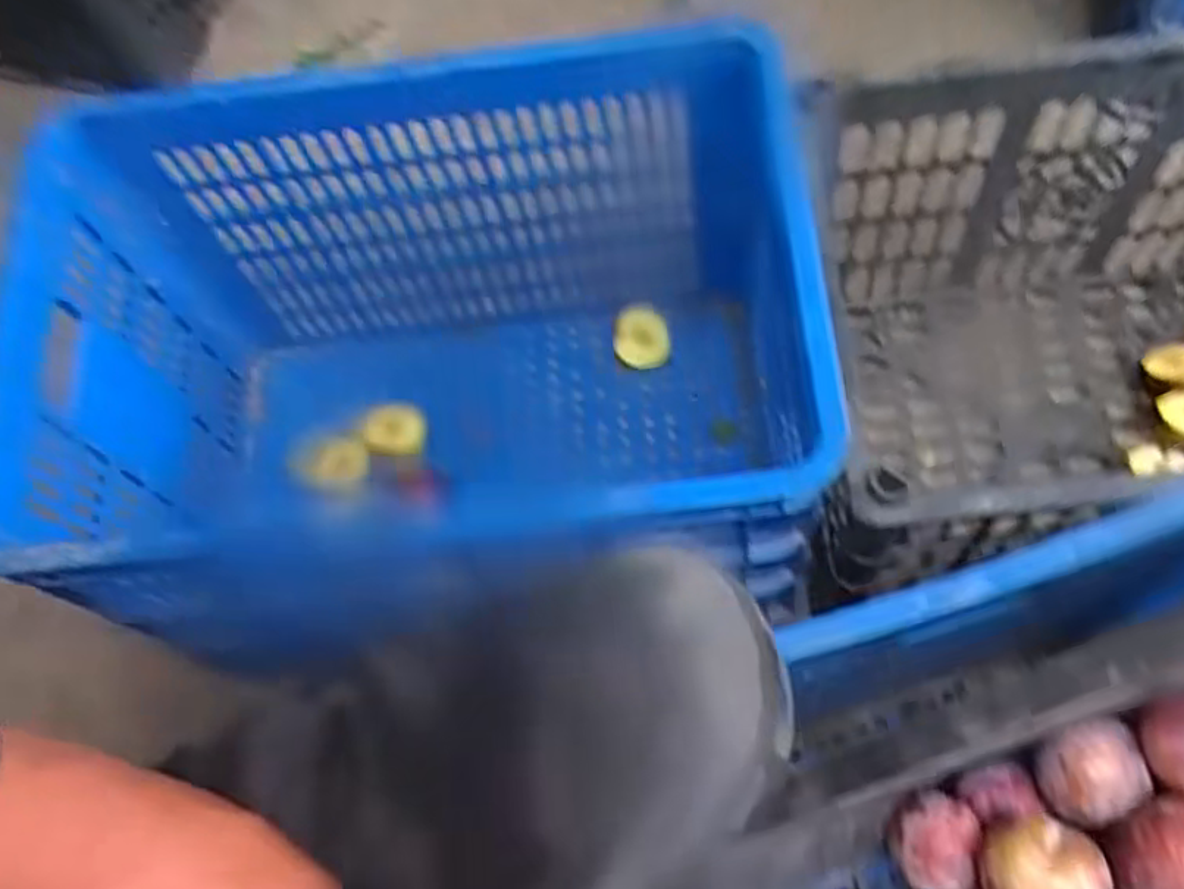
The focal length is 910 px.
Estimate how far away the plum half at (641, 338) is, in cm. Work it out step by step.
Edge pixels: (641, 304), (641, 372)
Real size ≈ 6.5 cm
Size in pixels = 372 - 304 = 68 px
Depth = focal length × real size / size in pixels = 910 × 6.5 / 68 = 87.0 cm
